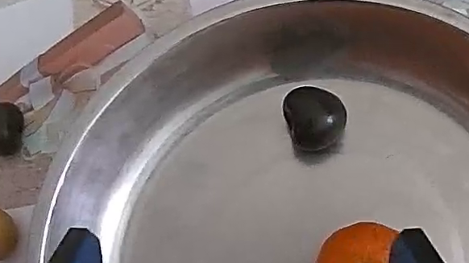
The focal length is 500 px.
Nudging the dark fruit at (313, 112) so it sits further from the image's vertical centre line means moving it which way, right or left? Format: JSON
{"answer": "right"}
If the photo were flipped horizontally, which side would the dark fruit at (313, 112) be on, right or left? Format: JSON
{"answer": "left"}
